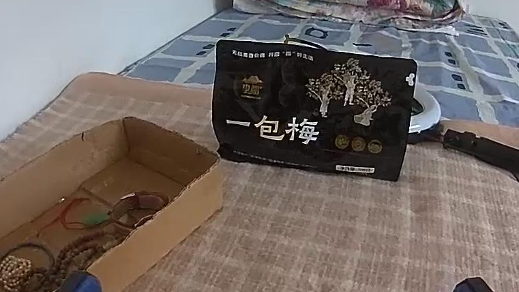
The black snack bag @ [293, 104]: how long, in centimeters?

23.4 centimeters

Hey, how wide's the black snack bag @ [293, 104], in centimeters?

14.5 centimeters

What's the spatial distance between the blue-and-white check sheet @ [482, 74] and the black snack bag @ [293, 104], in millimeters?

616 millimeters

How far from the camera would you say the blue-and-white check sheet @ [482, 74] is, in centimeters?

87.7 centimeters

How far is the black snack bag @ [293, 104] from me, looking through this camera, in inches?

19.3 inches

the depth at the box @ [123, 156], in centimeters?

51.1 centimeters

